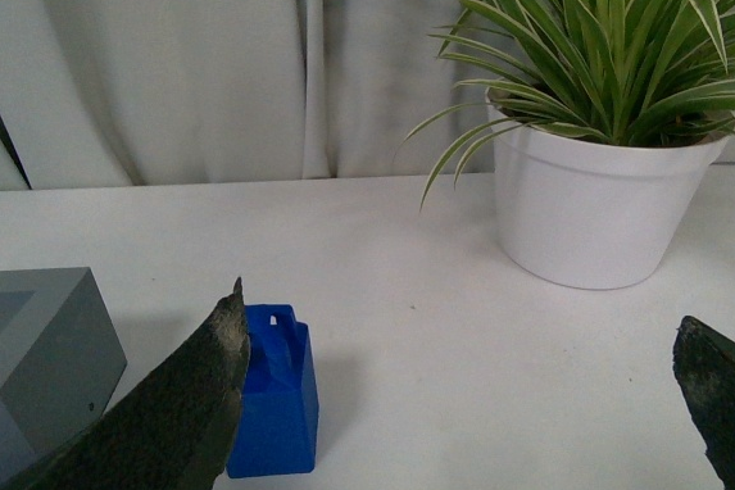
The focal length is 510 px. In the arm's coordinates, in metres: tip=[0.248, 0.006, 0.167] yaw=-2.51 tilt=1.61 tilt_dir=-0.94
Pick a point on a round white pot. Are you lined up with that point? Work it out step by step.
Round white pot: at (594, 207)
Where the gripper would land if lowered straight down: below the image
Error right in the image ≈ 0.119 m
Error up in the image ≈ 0.241 m
Image right, in the arm's axes = (cos(yaw), sin(yaw)) = (cos(-2.51), sin(-2.51)) = (-0.807, -0.590)
Image up, in the arm's axes = (-sin(yaw), cos(yaw)) = (0.590, -0.807)
Move = error right × image right + error up × image up = 0.119 × (-0.807, -0.590) + 0.241 × (0.590, -0.807) = (0.046, -0.265) m
New position = tip + move = (0.248, 0.006) + (0.046, -0.265) = (0.294, -0.259) m
Length of the move = √(0.046² + (-0.265)²) = 0.269 m
Lined up (within 0.02 m)? 0.269 ≥ 0.02, so no
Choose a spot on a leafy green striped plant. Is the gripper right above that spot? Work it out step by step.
Leafy green striped plant: at (615, 14)
Where the gripper would land if lowered straight down: below the image
Error right in the image ≈ 0.120 m
Error up in the image ≈ 0.260 m
Image right, in the arm's axes = (cos(yaw), sin(yaw)) = (cos(-2.51), sin(-2.51)) = (-0.807, -0.590)
Image up, in the arm's axes = (-sin(yaw), cos(yaw)) = (0.590, -0.807)
Move = error right × image right + error up × image up = 0.120 × (-0.807, -0.590) + 0.260 × (0.590, -0.807) = (0.057, -0.281) m
New position = tip + move = (0.248, 0.006) + (0.057, -0.281) = (0.305, -0.275) m
Length of the move = √(0.057² + (-0.281)²) = 0.287 m
Lined up (within 0.02 m)? 0.287 ≥ 0.02, so no
